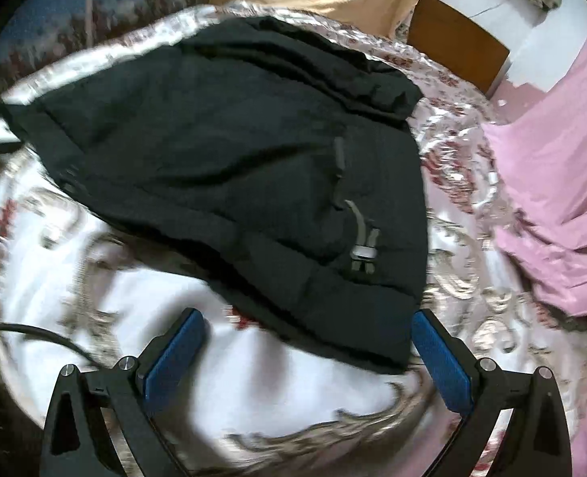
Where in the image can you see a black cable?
(42, 336)

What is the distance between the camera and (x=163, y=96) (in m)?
0.226

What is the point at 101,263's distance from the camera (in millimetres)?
103

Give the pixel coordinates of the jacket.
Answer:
[223, 161]

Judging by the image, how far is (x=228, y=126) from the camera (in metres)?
0.211

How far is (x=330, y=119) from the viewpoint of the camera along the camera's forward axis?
10.48 inches

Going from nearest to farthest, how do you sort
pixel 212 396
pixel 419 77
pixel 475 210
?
pixel 212 396 < pixel 475 210 < pixel 419 77

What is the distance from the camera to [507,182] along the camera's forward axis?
1.368ft

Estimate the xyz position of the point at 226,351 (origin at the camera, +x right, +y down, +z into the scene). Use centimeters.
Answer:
(-3.1, 5.1, 10.1)

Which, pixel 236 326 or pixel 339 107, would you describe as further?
pixel 339 107

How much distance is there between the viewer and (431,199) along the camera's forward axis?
0.264m

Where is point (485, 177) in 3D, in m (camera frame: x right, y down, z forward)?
(0.375, -0.121, 0.370)

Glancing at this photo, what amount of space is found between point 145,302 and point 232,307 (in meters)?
0.045

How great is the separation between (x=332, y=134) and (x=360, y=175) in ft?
0.236

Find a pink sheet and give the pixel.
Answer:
(564, 177)

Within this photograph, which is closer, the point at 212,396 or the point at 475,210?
the point at 212,396

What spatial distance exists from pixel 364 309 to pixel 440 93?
92.4 centimetres

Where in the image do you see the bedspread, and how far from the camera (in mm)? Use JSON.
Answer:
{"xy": [263, 402], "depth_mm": 83}

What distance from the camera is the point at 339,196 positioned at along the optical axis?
165 mm

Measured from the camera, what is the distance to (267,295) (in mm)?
118

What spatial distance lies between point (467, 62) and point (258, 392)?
197.8 cm
